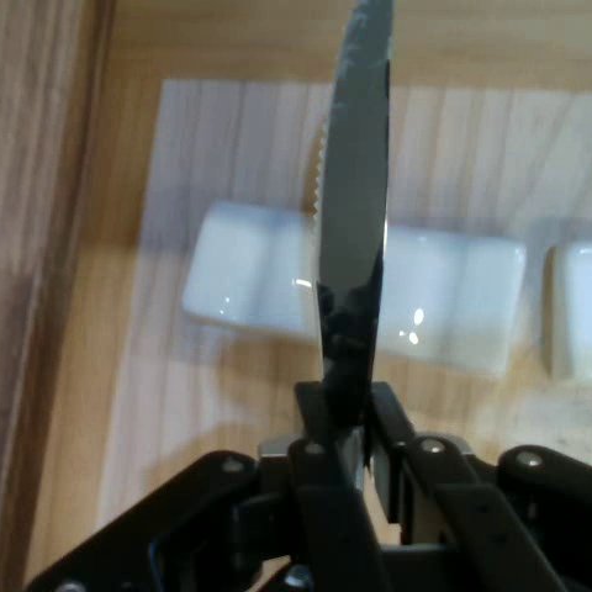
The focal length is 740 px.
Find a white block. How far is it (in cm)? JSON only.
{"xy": [577, 270], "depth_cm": 22.8}
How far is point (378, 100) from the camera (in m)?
0.138
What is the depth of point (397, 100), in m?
0.271
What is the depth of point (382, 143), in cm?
13.8
